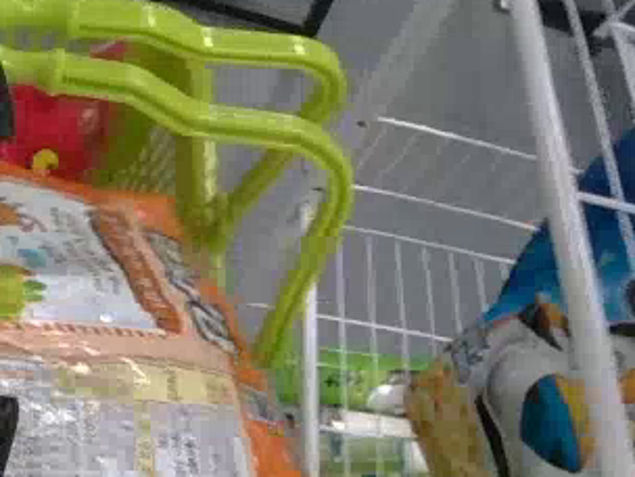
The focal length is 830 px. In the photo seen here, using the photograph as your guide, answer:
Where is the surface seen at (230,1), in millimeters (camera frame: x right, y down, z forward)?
(-180, -491, 1719)

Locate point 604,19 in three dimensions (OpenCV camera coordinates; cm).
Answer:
(75.7, -57.7, 219.3)

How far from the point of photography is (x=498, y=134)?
73.01 inches

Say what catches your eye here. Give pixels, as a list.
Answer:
- orange snack bag [82,469]

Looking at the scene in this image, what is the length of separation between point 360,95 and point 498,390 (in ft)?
0.67

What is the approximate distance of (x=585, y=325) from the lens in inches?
11.00

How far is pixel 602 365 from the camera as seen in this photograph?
271mm

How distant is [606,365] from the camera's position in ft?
0.89

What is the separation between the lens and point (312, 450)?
0.52 m

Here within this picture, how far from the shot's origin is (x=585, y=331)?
0.28m

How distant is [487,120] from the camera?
1870 millimetres

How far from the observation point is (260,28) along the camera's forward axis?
69.13 inches
